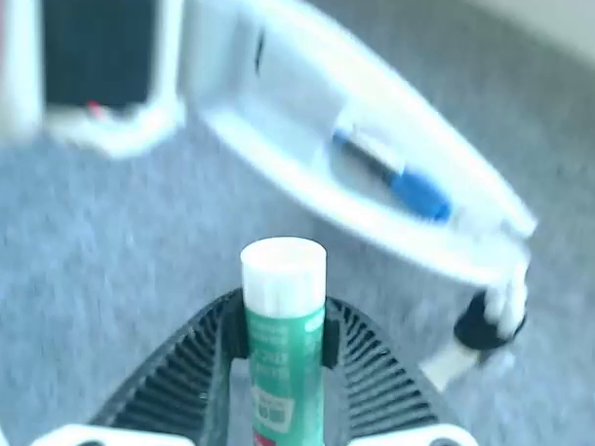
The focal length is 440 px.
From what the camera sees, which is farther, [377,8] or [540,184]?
[377,8]

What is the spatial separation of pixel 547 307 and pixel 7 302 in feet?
1.045

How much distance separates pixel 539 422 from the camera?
230mm

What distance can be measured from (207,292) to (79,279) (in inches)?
3.18

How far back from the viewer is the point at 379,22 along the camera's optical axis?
0.416 m

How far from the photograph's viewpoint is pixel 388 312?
25.0cm

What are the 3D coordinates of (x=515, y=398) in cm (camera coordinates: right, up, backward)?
(11.7, -9.5, -23.5)

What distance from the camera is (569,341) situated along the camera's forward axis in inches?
9.51

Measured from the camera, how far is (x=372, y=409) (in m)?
0.084

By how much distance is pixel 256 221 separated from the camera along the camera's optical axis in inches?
11.68

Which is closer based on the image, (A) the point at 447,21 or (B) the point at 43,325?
(B) the point at 43,325

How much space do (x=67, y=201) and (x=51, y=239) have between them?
0.030 m

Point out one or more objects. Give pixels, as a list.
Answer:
- white cap (284,269)
- blue cap (421,196)

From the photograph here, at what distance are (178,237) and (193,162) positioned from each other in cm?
6.4

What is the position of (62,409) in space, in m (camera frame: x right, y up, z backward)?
(-0.123, -0.098, -0.235)

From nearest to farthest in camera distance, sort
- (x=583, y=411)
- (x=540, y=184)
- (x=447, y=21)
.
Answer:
(x=583, y=411) → (x=540, y=184) → (x=447, y=21)

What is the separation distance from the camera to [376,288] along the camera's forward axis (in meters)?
0.257

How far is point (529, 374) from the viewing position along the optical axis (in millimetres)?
237
